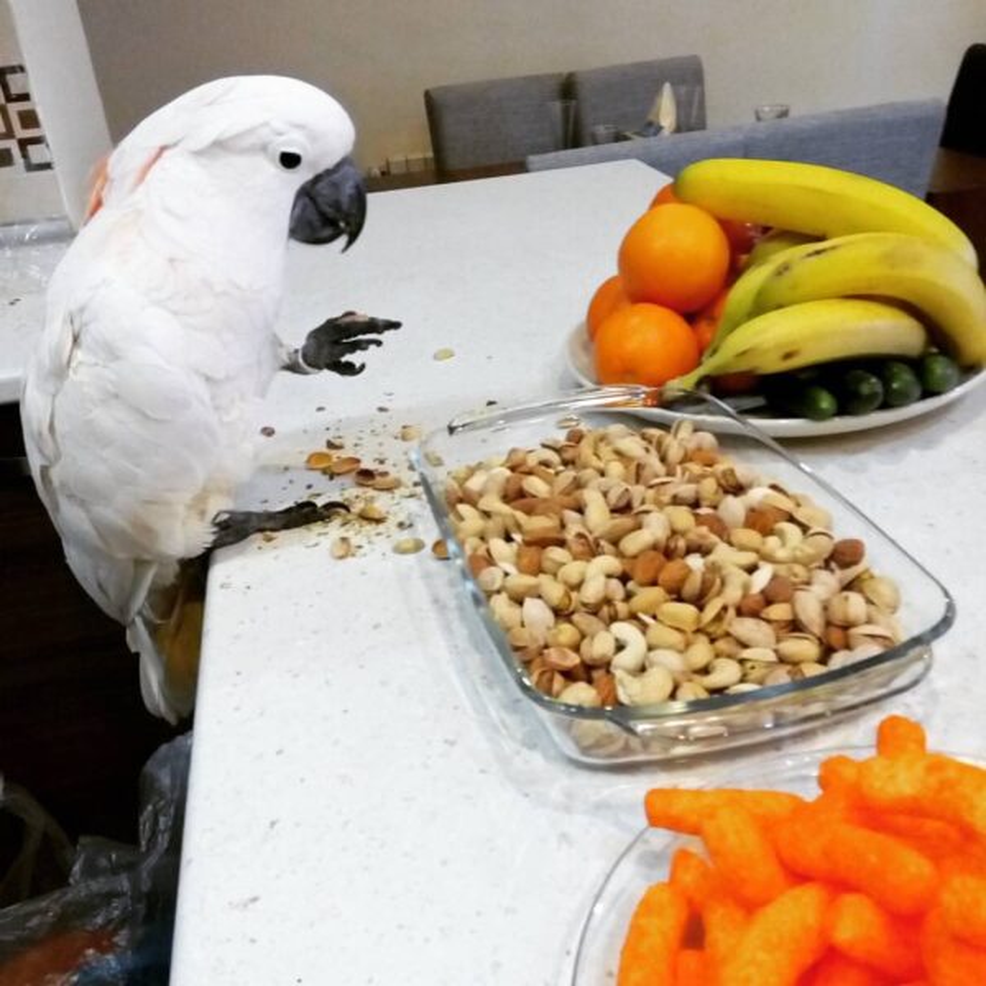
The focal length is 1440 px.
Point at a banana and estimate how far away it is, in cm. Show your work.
Position in the image: (812, 201)
Endpoints: (677, 178), (967, 237)
Size in the image = sqrt((967 - 677)**2 + (237 - 178)**2) = 296 px
Actual size ~ 19.8 cm
Distance from the camera = focal length * actual size / size in the image = 1440 * 19.8 / 296 = 96.3 cm
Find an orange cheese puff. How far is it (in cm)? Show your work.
Position in the image: (704, 801)
Endpoints: (645, 809), (802, 801)
Size in the image = sqrt((802 - 645)**2 + (809 - 801)**2) = 157 px
Actual size ~ 7.1 cm
Distance from the camera = focal length * actual size / size in the image = 1440 * 7.1 / 157 = 65.1 cm
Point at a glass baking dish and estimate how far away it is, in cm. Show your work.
Position in the image: (722, 707)
Endpoints: (431, 436), (884, 697)
Size in the image = sqrt((884 - 431)**2 + (697 - 436)**2) = 523 px
Actual size ~ 26.5 cm
Distance from the camera = focal length * actual size / size in the image = 1440 * 26.5 / 523 = 73.0 cm
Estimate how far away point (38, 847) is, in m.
1.194
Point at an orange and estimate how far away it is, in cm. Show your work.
Position in the image: (674, 258)
Endpoints: (620, 270), (728, 247)
Size in the image = sqrt((728 - 620)**2 + (270 - 247)**2) = 110 px
Actual size ~ 7.3 cm
Distance from the camera = focal length * actual size / size in the image = 1440 * 7.3 / 110 = 95.6 cm
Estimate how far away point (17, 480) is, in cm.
115.1
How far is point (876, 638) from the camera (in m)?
0.722
